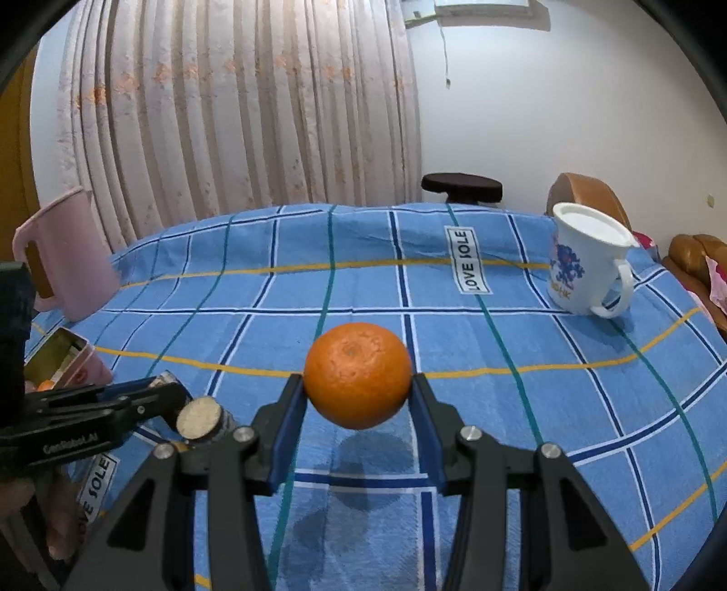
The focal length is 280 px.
If this photo were rotated 180 degrees, would the blue checked cloth at (223, 302) end up left of centre?
No.

If the image were rotated by four quarter turns, would the blue checked cloth at (223, 302) sit on the right or left?
Left.

